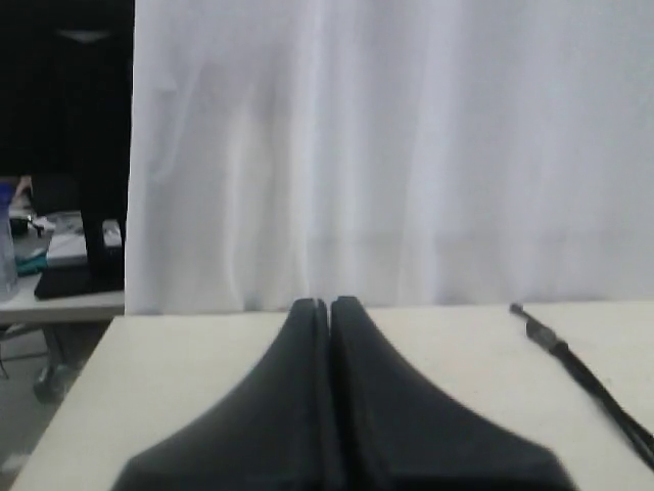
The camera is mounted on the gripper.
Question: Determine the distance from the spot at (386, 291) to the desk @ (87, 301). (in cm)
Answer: 45.6 cm.

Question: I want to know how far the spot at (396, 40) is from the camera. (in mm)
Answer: 641 mm.

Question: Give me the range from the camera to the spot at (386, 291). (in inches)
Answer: 29.6 in.

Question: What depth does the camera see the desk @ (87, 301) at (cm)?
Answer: 77.4 cm.

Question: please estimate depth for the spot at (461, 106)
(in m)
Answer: 0.683 m.

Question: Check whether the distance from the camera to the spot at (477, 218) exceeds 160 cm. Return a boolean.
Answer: False

